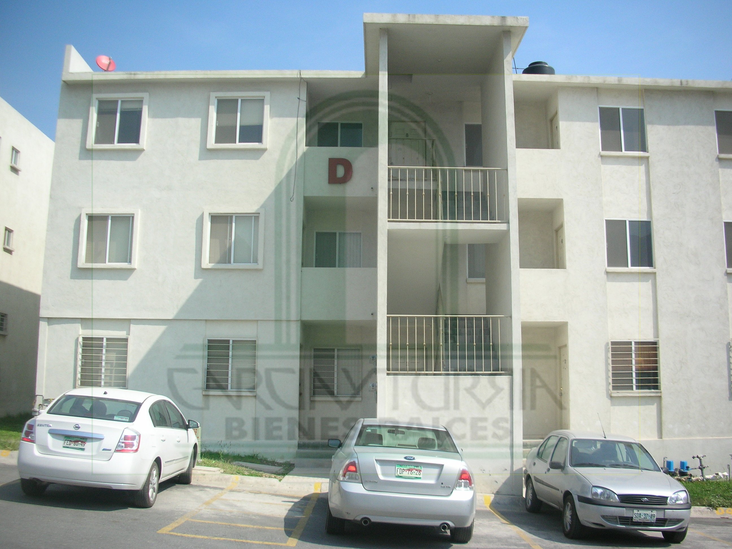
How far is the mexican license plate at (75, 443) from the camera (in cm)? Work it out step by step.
Opposite edges: (63, 441), (85, 444)
Real size ≈ 28.5 cm
Size in the image = √((85 - 63)² + (444 - 441)²) = 22 px
Focal length ≈ 740 px
Distance = focal length · real size / size in the image = 740 · 28.5 / 22 = 958.6 cm
